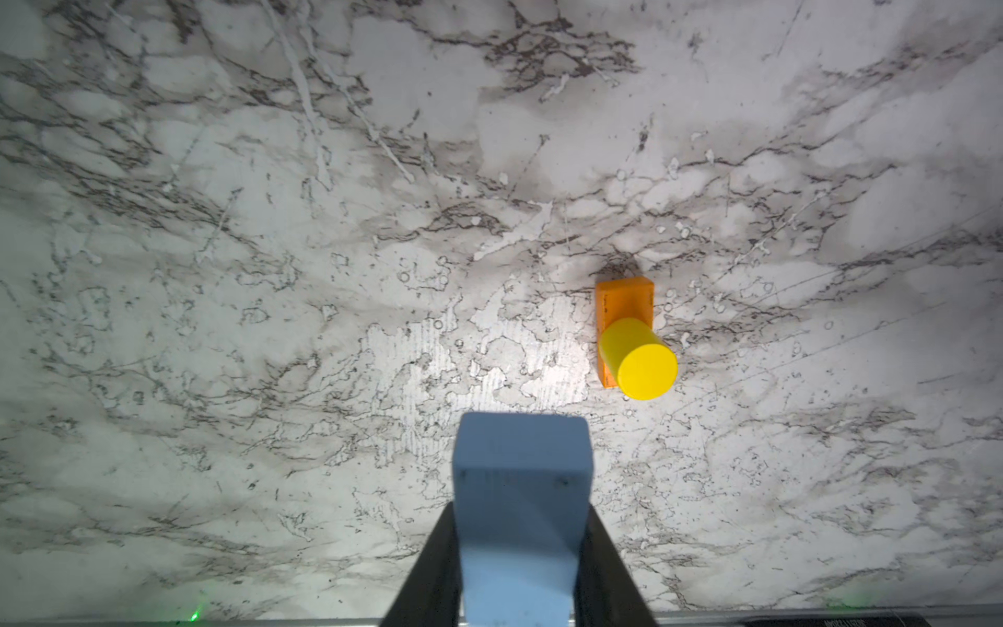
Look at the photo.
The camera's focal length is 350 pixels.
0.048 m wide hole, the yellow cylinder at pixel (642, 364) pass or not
yes
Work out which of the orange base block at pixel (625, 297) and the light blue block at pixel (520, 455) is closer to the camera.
the light blue block
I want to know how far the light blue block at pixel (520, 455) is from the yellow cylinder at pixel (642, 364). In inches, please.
4.5 in
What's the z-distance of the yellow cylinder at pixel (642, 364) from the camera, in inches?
6.6 in
